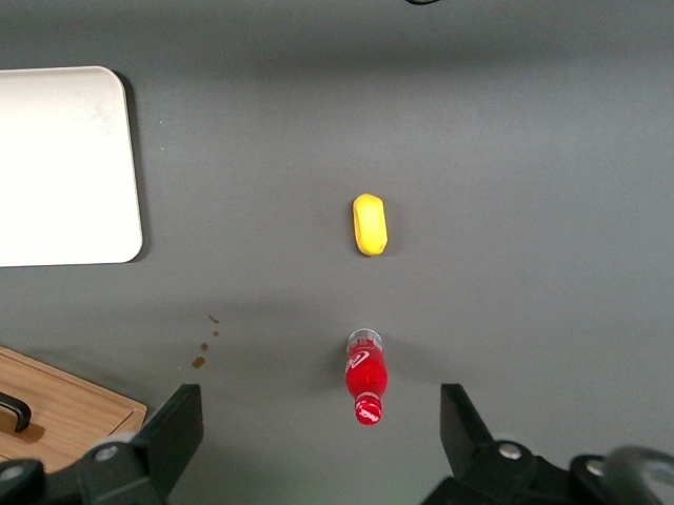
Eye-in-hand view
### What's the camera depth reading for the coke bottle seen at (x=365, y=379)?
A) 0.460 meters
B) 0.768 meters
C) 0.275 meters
A

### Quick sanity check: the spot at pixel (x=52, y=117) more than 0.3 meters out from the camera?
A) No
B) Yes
B

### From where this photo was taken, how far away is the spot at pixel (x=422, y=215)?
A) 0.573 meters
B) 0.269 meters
A

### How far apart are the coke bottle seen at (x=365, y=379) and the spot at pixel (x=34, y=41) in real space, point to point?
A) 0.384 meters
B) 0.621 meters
B

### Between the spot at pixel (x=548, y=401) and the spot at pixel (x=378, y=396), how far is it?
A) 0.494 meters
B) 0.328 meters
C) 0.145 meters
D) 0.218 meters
B

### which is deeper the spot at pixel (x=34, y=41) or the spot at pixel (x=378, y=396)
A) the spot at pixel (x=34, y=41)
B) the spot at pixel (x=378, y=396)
A

